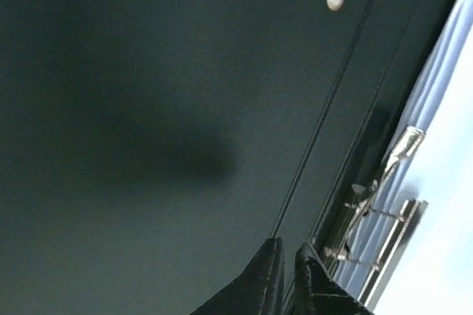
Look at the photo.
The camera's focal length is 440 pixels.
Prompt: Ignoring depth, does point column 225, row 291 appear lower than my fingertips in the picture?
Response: yes

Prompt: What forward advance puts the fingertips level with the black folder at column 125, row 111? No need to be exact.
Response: 3 cm

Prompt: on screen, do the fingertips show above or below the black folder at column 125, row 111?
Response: below

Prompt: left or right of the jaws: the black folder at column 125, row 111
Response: left

